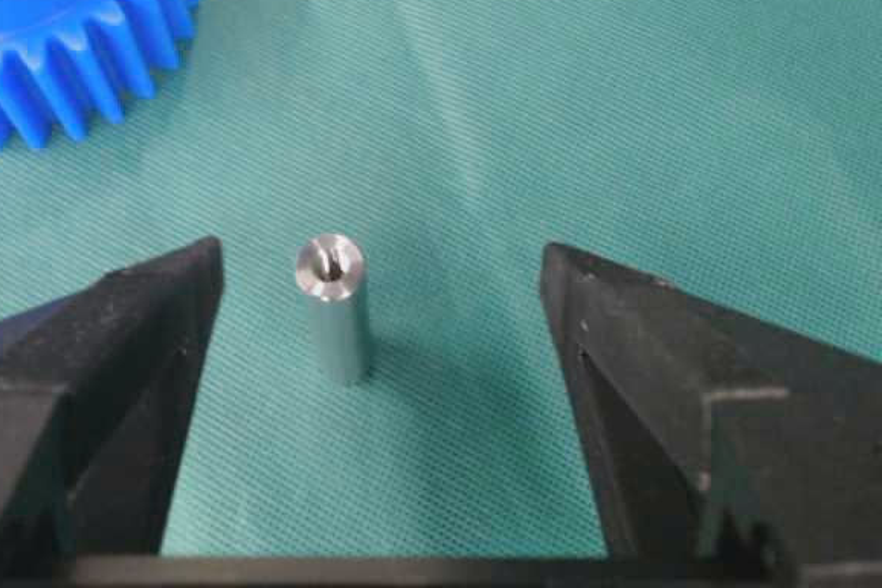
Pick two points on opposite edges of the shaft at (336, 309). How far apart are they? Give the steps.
Actual size ≈ 1.1 cm
Opposite edges: (308, 311), (367, 307)
Size in pixels = √((367 − 308)² + (311 − 307)²) = 59 px
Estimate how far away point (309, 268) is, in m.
0.165
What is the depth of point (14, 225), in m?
0.219
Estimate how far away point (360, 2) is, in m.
0.246
